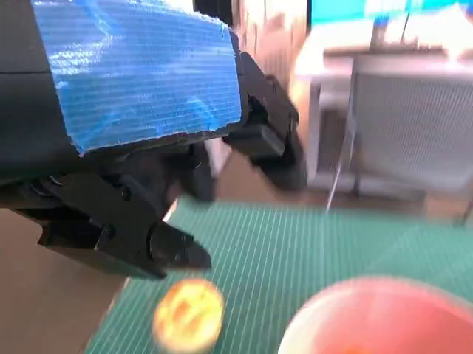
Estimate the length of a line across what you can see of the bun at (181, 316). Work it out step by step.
Actual size ~ 7.8 cm
Endpoints: (154, 316), (223, 316)
Size in the image = 223 - 154 = 69 px
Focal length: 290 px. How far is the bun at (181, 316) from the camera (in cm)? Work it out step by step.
Distance from the camera = focal length * actual size / size in the image = 290 * 7.8 / 69 = 32.8 cm
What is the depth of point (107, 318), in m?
0.355
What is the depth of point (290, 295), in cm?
36.5
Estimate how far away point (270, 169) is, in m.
0.142
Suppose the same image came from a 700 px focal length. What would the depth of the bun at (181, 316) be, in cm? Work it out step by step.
Distance from the camera = focal length * actual size / size in the image = 700 * 7.8 / 69 = 79.1 cm
